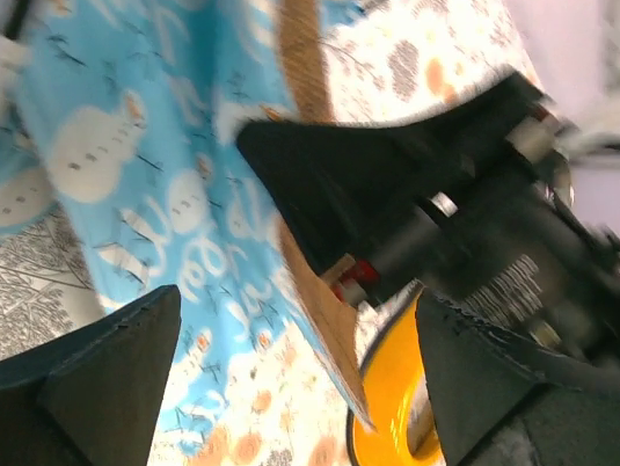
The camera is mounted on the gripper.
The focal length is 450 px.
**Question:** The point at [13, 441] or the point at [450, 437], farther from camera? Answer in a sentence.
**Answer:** It's the point at [450, 437].

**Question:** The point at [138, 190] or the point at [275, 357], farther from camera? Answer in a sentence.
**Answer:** It's the point at [275, 357].

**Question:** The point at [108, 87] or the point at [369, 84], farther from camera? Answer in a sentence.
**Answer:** It's the point at [369, 84].

